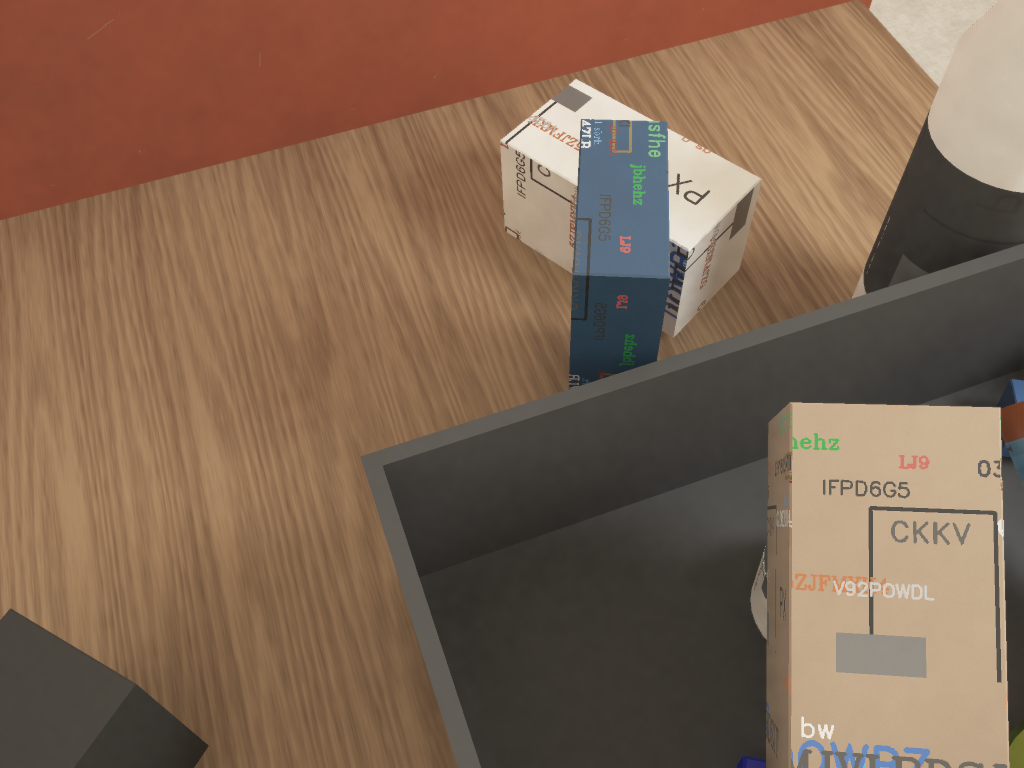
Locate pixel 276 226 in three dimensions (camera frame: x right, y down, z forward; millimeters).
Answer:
(-151, -101, 628)

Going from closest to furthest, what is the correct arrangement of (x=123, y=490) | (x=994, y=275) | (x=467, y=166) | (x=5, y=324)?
(x=994, y=275) < (x=123, y=490) < (x=5, y=324) < (x=467, y=166)

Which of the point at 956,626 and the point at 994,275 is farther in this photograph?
the point at 994,275

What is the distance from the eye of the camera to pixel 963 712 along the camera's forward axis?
1.068ft

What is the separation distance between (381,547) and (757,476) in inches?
7.85

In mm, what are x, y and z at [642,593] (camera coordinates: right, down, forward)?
(64, 103, 482)

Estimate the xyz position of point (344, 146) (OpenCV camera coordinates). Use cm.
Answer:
(-11.4, -16.2, 66.7)

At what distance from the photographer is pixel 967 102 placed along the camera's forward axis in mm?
411

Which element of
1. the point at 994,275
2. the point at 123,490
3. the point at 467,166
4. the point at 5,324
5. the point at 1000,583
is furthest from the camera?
the point at 467,166

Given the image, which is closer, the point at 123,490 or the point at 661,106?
the point at 123,490

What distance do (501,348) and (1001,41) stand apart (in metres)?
0.293

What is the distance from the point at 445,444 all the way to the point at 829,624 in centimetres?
15.9

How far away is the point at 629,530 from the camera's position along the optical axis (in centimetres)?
50.1

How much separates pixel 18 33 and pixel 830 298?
19.17 inches

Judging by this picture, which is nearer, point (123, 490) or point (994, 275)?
point (994, 275)

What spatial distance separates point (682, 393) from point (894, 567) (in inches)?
4.95

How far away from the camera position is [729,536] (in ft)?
1.631

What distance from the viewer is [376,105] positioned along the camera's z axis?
26.24 inches

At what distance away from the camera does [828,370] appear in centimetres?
46.3

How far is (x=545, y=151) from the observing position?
549 millimetres

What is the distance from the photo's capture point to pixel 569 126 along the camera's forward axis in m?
0.560

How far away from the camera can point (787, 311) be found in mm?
578

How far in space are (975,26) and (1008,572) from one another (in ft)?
0.845
